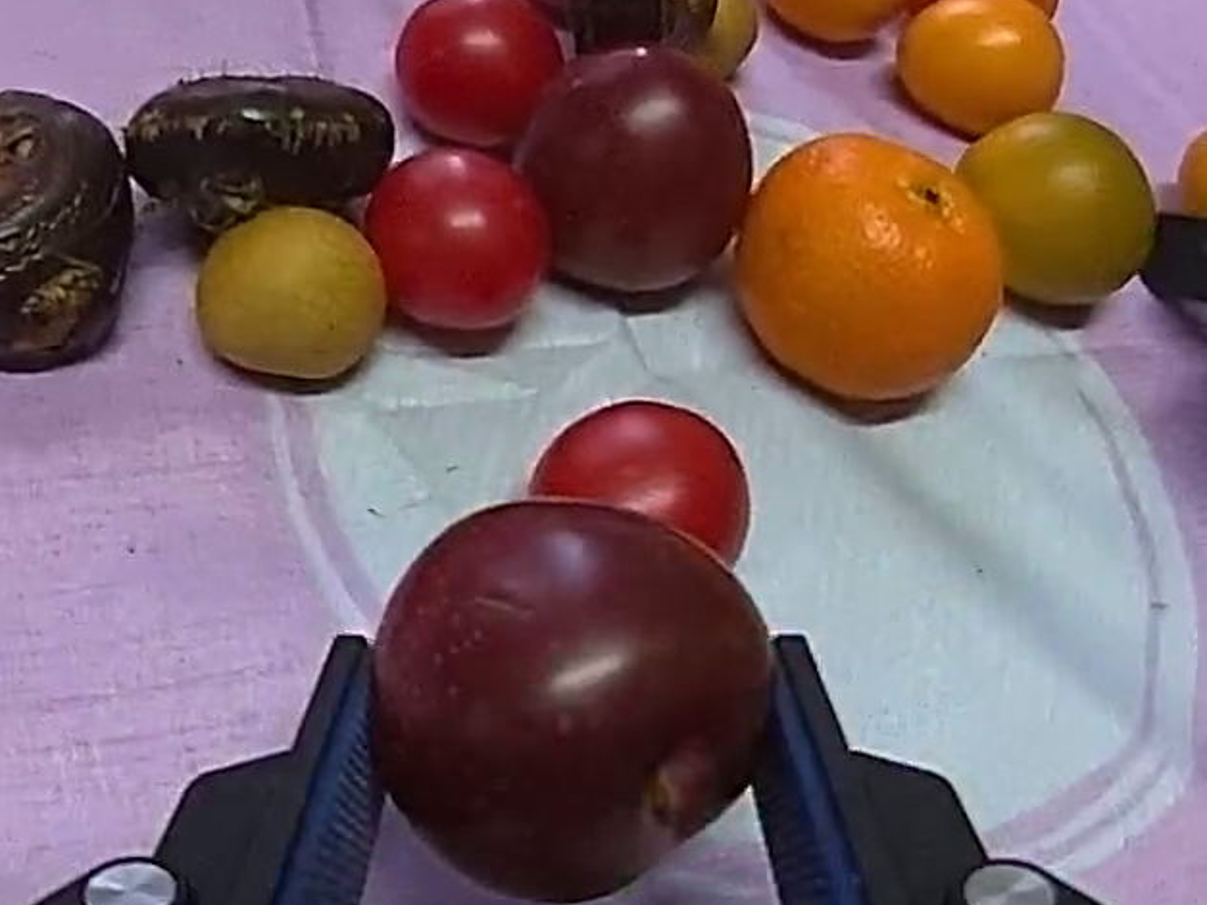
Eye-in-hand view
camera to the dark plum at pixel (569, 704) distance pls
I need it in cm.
about 9.9 cm
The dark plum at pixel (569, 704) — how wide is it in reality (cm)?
about 3.8 cm
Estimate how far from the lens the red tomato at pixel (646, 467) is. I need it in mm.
about 150 mm
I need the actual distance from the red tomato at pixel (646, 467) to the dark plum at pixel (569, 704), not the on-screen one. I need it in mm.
about 55 mm
